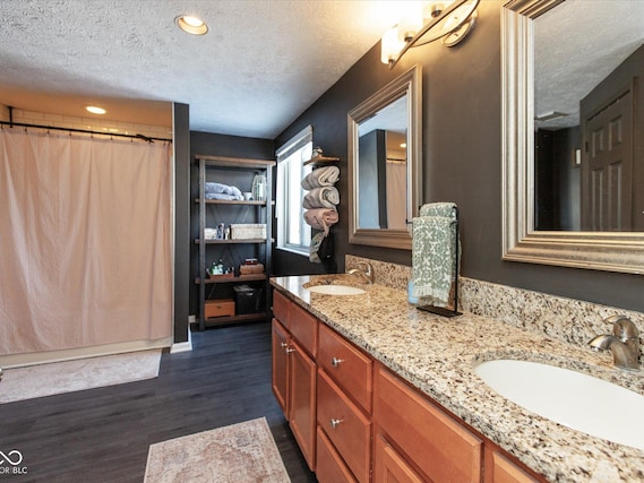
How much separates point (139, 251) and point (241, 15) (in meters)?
2.27

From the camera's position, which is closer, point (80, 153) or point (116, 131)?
point (80, 153)

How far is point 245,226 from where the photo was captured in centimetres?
381

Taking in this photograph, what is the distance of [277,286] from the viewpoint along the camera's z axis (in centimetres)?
184

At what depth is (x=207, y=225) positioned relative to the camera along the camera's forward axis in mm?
3951

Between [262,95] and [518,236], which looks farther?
[262,95]

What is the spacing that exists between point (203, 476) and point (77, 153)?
2.77 meters

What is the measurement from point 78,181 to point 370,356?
310 centimetres

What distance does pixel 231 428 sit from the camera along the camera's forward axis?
6.08 ft

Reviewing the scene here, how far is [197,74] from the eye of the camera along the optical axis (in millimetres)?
2404

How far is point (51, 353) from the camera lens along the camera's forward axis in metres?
2.86

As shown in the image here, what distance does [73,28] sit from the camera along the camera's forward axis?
1891 millimetres

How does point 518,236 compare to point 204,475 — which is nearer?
point 518,236

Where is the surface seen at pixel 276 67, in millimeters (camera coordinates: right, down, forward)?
(-308, -1211, 2263)

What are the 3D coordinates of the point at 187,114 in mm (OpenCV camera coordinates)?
(-1234, -1171, 3045)

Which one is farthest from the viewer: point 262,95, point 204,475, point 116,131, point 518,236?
point 116,131

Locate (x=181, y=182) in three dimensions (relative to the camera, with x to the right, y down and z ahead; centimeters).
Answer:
(-128, -54, 304)

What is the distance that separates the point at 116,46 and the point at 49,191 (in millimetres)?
1483

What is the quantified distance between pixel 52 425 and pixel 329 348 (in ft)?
6.09

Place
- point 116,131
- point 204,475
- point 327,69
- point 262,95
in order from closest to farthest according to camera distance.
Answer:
point 204,475 → point 327,69 → point 262,95 → point 116,131

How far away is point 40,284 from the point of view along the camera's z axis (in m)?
2.80

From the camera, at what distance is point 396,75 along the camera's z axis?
5.61 feet

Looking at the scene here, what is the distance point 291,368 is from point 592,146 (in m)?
1.49
